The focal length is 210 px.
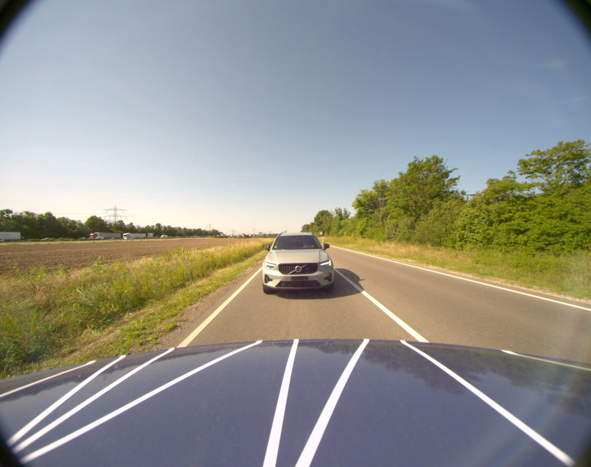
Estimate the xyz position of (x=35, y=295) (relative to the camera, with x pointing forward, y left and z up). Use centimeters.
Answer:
(473, 596, -137)

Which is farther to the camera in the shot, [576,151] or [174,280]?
[576,151]

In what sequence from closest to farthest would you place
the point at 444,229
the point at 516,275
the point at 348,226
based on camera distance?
1. the point at 516,275
2. the point at 444,229
3. the point at 348,226

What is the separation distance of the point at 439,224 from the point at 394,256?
3424mm

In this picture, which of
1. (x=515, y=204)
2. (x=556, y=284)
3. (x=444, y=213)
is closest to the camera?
(x=556, y=284)

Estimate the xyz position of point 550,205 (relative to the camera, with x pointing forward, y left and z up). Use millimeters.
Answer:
(7895, -9639, 1169)

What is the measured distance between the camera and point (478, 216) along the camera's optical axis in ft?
34.8

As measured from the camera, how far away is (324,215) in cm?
6334

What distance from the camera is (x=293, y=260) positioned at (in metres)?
5.31

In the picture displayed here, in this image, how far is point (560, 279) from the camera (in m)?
6.46

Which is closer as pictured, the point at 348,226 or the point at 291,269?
the point at 291,269

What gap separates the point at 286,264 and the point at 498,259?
32.5ft

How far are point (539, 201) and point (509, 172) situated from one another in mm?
1689

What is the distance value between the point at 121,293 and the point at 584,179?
1574 centimetres

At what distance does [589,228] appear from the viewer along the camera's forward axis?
6.71 m

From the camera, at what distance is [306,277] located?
4954 mm

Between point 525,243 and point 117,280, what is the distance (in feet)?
47.3

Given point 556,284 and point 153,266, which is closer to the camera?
point 556,284

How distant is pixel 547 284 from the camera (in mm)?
6211

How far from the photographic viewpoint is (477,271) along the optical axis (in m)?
8.36

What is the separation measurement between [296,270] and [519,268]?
29.9 ft

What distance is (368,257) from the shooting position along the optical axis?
555 inches

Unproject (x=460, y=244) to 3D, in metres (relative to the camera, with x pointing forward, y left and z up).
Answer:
(11.32, -8.91, -0.47)
